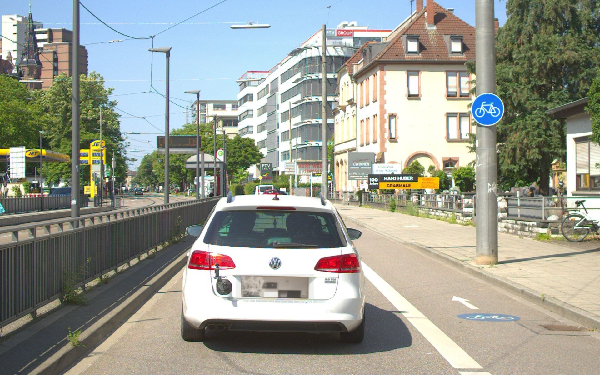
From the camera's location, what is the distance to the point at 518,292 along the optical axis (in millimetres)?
15893

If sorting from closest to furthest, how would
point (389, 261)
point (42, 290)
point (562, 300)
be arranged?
1. point (42, 290)
2. point (562, 300)
3. point (389, 261)

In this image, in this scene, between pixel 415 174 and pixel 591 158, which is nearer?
pixel 591 158

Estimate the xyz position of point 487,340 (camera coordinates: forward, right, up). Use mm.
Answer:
(11345, 2014, -1647)

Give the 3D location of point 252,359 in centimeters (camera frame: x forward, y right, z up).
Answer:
(971, -42, -158)

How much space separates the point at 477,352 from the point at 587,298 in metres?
4.71

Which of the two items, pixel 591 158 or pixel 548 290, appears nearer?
pixel 548 290

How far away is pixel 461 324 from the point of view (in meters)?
12.7

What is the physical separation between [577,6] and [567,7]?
77 cm

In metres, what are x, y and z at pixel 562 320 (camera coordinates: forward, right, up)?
(13.42, 3.31, -1.70)

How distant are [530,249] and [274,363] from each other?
631 inches

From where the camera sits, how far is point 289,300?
30.2ft

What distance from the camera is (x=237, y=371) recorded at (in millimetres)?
9058

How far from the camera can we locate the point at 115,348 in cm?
1047

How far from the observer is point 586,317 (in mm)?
12663

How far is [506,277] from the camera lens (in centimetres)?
1824

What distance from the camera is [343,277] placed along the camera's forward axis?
29.5 feet

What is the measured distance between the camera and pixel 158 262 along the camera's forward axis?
20246 millimetres

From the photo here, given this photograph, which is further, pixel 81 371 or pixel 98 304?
pixel 98 304

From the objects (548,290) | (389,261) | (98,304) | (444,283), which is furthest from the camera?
(389,261)

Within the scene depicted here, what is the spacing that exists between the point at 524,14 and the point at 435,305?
34.4 m

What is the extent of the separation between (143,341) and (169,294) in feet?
15.9

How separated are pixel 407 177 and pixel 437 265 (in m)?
49.9
